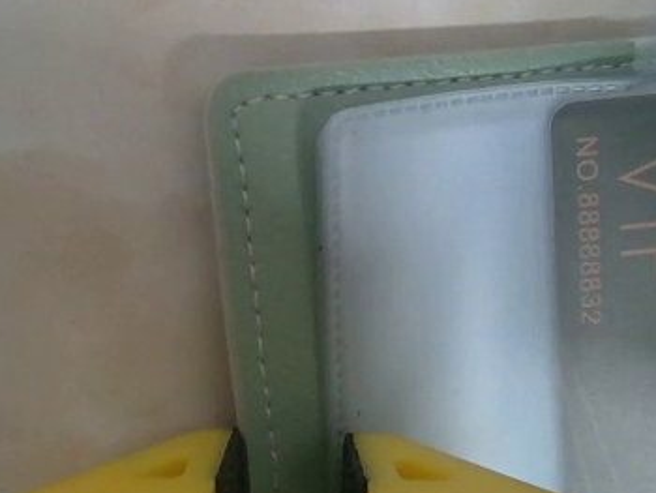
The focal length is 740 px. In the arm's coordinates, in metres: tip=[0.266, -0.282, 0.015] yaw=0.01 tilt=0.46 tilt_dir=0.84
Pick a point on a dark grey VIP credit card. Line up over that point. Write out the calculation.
Dark grey VIP credit card: pixel (640, 304)
Spot straight below the gripper: (293, 466)
Error right in the picture ≈ 0.046 m
Error up in the picture ≈ 0.020 m
Picture right, in the arm's axes = (cos(yaw), sin(yaw)) = (cos(0.01), sin(0.01)) = (1.000, 0.010)
Picture up, in the arm's axes = (-sin(yaw), cos(yaw)) = (-0.010, 1.000)
Move = error right * picture right + error up * picture up = 0.046 * (1.000, 0.010) + 0.020 * (-0.010, 1.000) = (0.046, 0.020) m
New position = tip + move = (0.266, -0.282) + (0.046, 0.020) = (0.312, -0.262) m
Length of the move = sqrt(0.046^2 + 0.020^2) = 0.050 m
Lined up before moving (within 0.02 m)? 0.050 >= 0.02, so no
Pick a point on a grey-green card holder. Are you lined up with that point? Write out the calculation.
Grey-green card holder: pixel (263, 268)
Spot straight below the gripper: (293, 466)
Error right in the picture ≈ -0.004 m
Error up in the picture ≈ 0.026 m
Picture right, in the arm's axes = (cos(yaw), sin(yaw)) = (cos(0.01), sin(0.01)) = (1.000, 0.010)
Picture up, in the arm's axes = (-sin(yaw), cos(yaw)) = (-0.010, 1.000)
Move = error right * picture right + error up * picture up = -0.004 * (1.000, 0.010) + 0.026 * (-0.010, 1.000) = (-0.004, 0.026) m
New position = tip + move = (0.266, -0.282) + (-0.004, 0.026) = (0.262, -0.256) m
Length of the move = sqrt((-0.004)^2 + 0.026^2) = 0.026 m
Lined up (within 0.02 m)? 0.026 >= 0.02, so no
